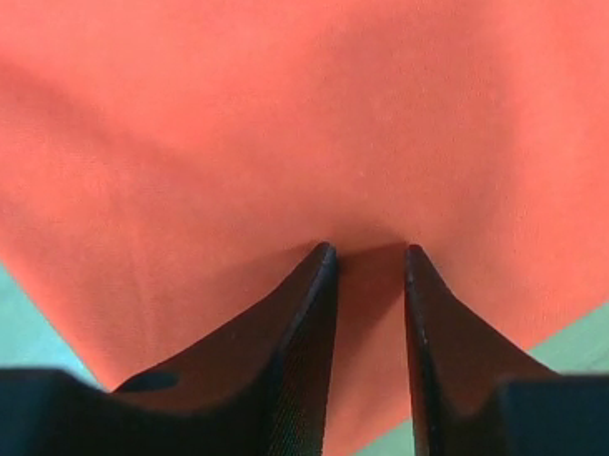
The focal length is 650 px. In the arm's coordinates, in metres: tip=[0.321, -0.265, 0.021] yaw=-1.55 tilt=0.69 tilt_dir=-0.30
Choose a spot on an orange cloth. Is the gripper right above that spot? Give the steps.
Orange cloth: pixel (195, 24)
Going straight down, the gripper lands at: (361, 252)
Error right in the image ≈ -0.034 m
Error up in the image ≈ 0.053 m
Image right, in the arm's axes = (cos(yaw), sin(yaw)) = (cos(-1.55), sin(-1.55)) = (0.021, -1.000)
Image up, in the arm's axes = (-sin(yaw), cos(yaw)) = (1.000, 0.021)
Move = error right · image right + error up · image up = -0.034 · (0.021, -1.000) + 0.053 · (1.000, 0.021) = (0.052, 0.035) m
New position = tip + move = (0.321, -0.265) + (0.052, 0.035) = (0.373, -0.230) m
Length of the move = √(0.052² + 0.035²) = 0.063 m
Lined up (within 0.02 m)? 0.063 ≥ 0.02, so no
